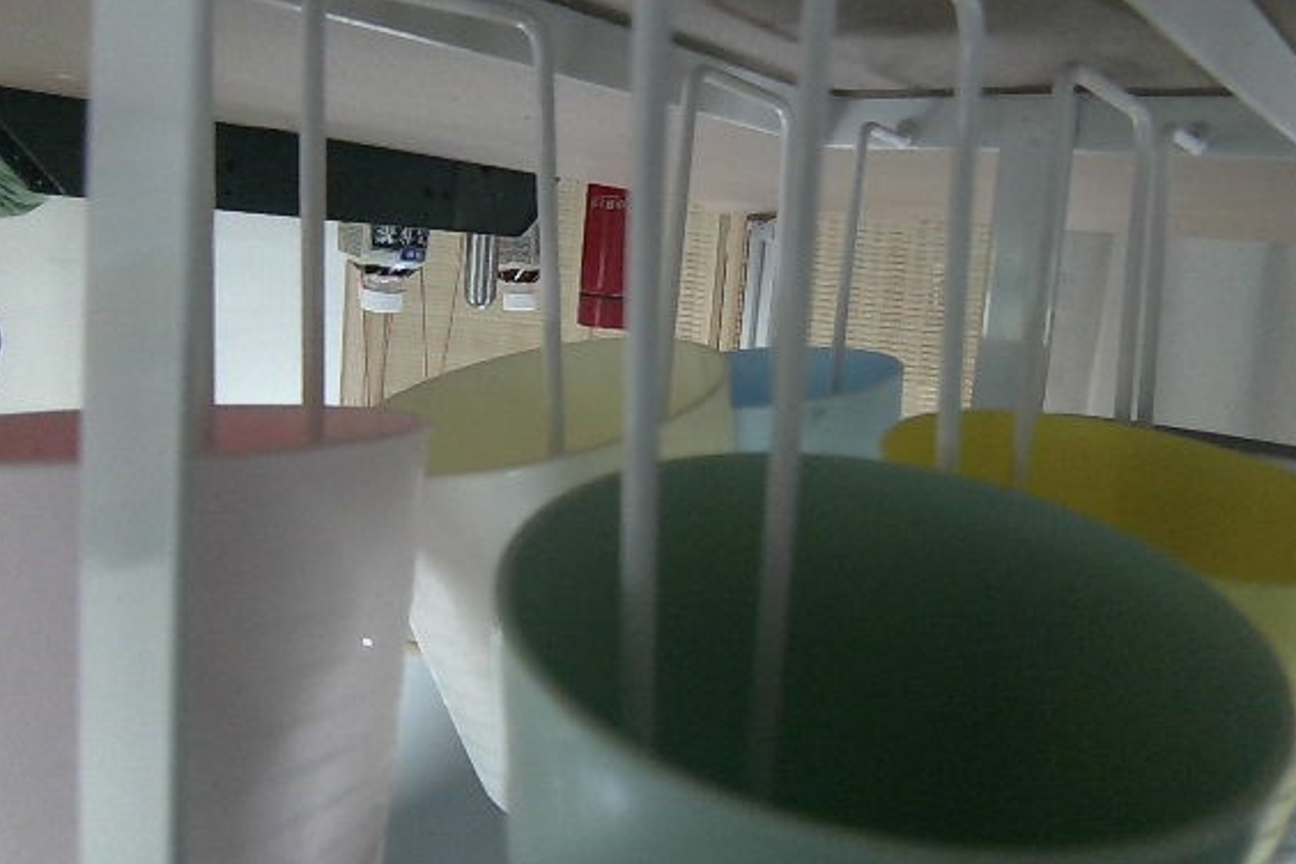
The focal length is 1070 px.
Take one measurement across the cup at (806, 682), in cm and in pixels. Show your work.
True size ≈ 8.5 cm
Edges: (506, 682), (1283, 682)
Apparent size = 1283 − 506 = 777 px
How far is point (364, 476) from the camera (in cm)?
13.8
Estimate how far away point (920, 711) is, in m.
0.166
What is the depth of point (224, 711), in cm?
12.5
